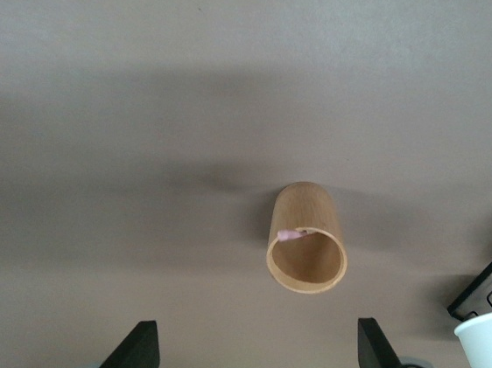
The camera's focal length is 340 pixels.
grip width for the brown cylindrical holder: 0.074 metres
